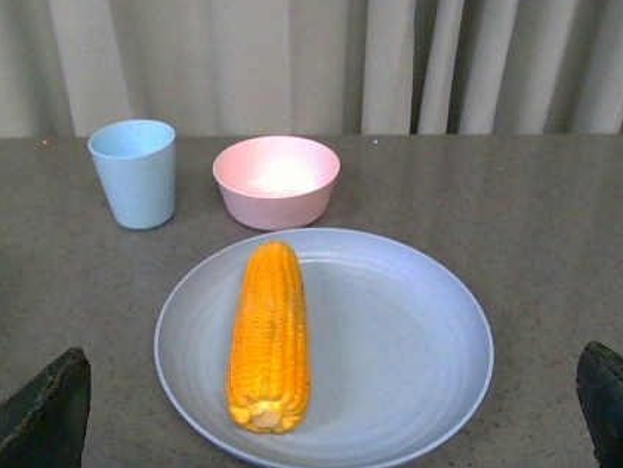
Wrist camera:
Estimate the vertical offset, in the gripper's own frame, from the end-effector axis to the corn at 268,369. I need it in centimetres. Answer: Estimate: 17.2 cm down.
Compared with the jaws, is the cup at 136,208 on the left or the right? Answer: I'd say left.
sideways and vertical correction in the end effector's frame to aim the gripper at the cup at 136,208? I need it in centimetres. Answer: To line the gripper up with the cup at 136,208 in its own frame, it should move 14.0 cm to the left and 17.8 cm down.
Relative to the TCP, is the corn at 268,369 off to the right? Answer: no
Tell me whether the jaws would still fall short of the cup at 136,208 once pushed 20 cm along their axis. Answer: yes
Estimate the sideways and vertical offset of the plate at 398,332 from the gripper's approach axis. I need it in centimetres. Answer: Move 7.4 cm to the right and 20.5 cm down.
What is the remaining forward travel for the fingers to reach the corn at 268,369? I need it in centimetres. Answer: I'd say 17.9 cm.
